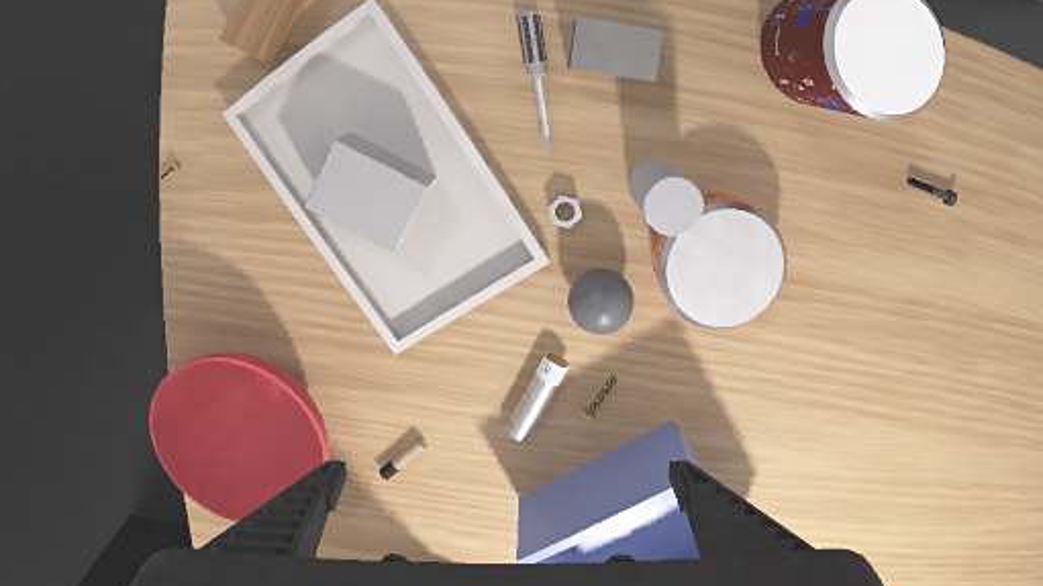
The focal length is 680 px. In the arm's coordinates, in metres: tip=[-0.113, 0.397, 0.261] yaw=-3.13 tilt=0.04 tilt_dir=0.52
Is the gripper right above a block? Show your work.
Block: at (370, 190)
Going straight down, the gripper lands at: (523, 205)
Gap right in the picture ≈ -0.090 m
Gap up in the picture ≈ 0.018 m
Picture right, in the arm's axes = (cos(yaw), sin(yaw)) = (cos(-3.13), sin(-3.13)) = (-1.000, -0.012)
Picture up, in the arm's axes = (-sin(yaw), cos(yaw)) = (0.012, -1.000)
Move = gap right · picture right + gap up · picture up = -0.090 · (-1.000, -0.012) + 0.018 · (0.012, -1.000) = (0.090, -0.017) m
New position = tip + move = (-0.113, 0.397) + (0.090, -0.017) = (-0.023, 0.380) m
Length of the move = √(0.090² + (-0.017)²) = 0.092 m
Lined up (within 0.02 m)? 0.092 ≥ 0.02, so no
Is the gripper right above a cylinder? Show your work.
Cylinder: at (666, 197)
Going straight down, the gripper lands at: (523, 205)
Gap right in the picture ≈ 0.079 m
Gap up in the picture ≈ 0.021 m
Picture right, in the arm's axes = (cos(yaw), sin(yaw)) = (cos(-3.13), sin(-3.13)) = (-1.000, -0.012)
Picture up, in the arm's axes = (-sin(yaw), cos(yaw)) = (0.012, -1.000)
Move = gap right · picture right + gap up · picture up = 0.079 · (-1.000, -0.012) + 0.021 · (0.012, -1.000) = (-0.079, -0.022) m
New position = tip + move = (-0.113, 0.397) + (-0.079, -0.022) = (-0.192, 0.375) m
Length of the move = √((-0.079)² + (-0.022)²) = 0.082 m
Lined up (within 0.02 m)? 0.082 ≥ 0.02, so no
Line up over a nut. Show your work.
Nut: at (570, 219)
Going straight down, the gripper lands at: (523, 205)
Gap right in the picture ≈ 0.030 m
Gap up in the picture ≈ -0.006 m
Picture right, in the arm's axes = (cos(yaw), sin(yaw)) = (cos(-3.13), sin(-3.13)) = (-1.000, -0.012)
Picture up, in the arm's axes = (-sin(yaw), cos(yaw)) = (0.012, -1.000)
Move = gap right · picture right + gap up · picture up = 0.030 · (-1.000, -0.012) + (-0.006) · (0.012, -1.000) = (-0.030, 0.006) m
New position = tip + move = (-0.113, 0.397) + (-0.030, 0.006) = (-0.143, 0.403) m
Length of the move = √((-0.030)² + 0.006²) = 0.031 m
Already lined up (within 0.02 m)? 0.031 ≥ 0.02, so no
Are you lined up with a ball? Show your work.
Ball: at (601, 301)
Going straight down, the gripper lands at: (523, 205)
Gap right in the picture ≈ 0.048 m
Gap up in the picture ≈ -0.050 m
Picture right, in the arm's axes = (cos(yaw), sin(yaw)) = (cos(-3.13), sin(-3.13)) = (-1.000, -0.012)
Picture up, in the arm's axes = (-sin(yaw), cos(yaw)) = (0.012, -1.000)
Move = gap right · picture right + gap up · picture up = 0.048 · (-1.000, -0.012) + (-0.050) · (0.012, -1.000) = (-0.049, 0.049) m
New position = tip + move = (-0.113, 0.397) + (-0.049, 0.049) = (-0.162, 0.446) m
Length of the move = √((-0.049)² + 0.049²) = 0.069 m
Lined up (within 0.02 m)? 0.069 ≥ 0.02, so no
